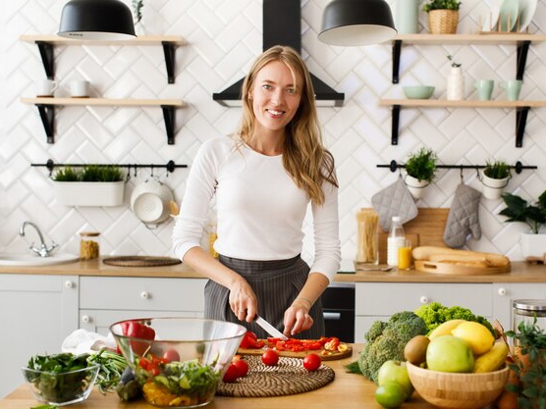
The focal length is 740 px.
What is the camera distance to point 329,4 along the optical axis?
246cm

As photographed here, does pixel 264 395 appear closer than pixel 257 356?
Yes

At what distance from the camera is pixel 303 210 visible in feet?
7.99

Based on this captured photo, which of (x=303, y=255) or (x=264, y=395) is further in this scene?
(x=303, y=255)

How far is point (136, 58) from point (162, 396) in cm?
294

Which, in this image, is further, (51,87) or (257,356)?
(51,87)

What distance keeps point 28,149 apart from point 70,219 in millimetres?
460

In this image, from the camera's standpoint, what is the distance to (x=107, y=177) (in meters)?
4.06

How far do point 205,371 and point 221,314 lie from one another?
3.02ft

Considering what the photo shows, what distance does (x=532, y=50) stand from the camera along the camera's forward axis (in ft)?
13.1

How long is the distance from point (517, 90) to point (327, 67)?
1004mm

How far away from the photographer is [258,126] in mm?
2447

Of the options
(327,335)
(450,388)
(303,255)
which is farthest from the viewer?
(303,255)

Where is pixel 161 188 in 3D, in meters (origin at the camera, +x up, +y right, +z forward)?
(0.09, -0.61, 4.07)

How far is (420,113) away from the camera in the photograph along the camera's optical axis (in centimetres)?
404

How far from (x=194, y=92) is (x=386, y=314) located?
63.6 inches

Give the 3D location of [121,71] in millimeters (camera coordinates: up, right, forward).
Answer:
(742, -842, 4145)

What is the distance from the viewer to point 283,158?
242 centimetres

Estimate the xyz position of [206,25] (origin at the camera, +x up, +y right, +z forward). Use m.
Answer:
(0.98, -0.36, 4.09)

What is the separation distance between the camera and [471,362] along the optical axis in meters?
1.44

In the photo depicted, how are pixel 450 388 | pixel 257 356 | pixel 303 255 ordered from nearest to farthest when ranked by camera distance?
pixel 450 388 < pixel 257 356 < pixel 303 255

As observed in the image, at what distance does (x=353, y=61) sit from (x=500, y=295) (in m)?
1.49

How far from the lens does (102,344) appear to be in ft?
5.99
